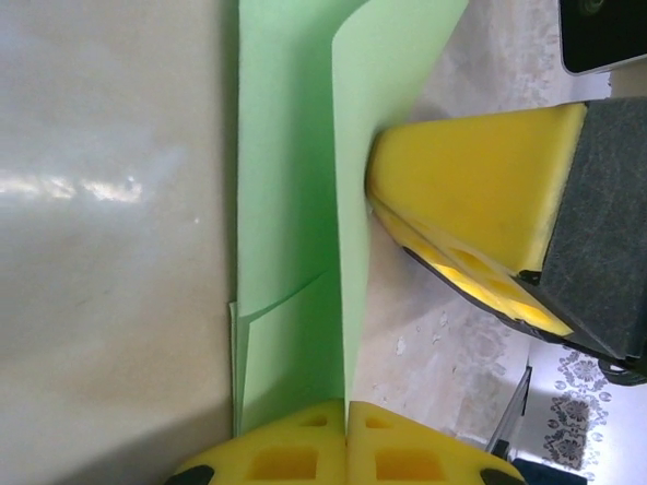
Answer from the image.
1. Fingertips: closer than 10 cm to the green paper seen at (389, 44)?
yes
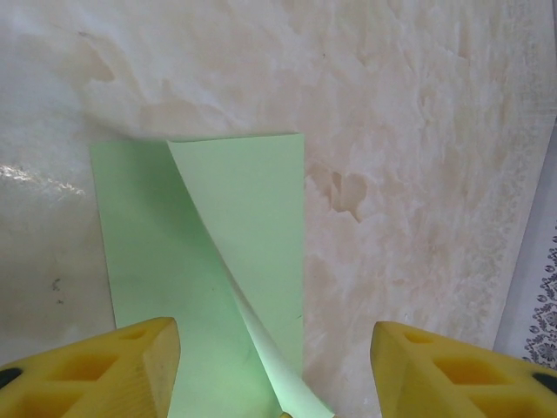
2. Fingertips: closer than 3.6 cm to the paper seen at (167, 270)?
no
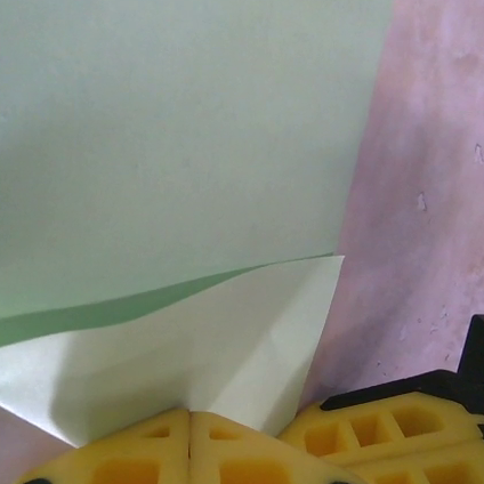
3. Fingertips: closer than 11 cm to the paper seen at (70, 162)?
yes
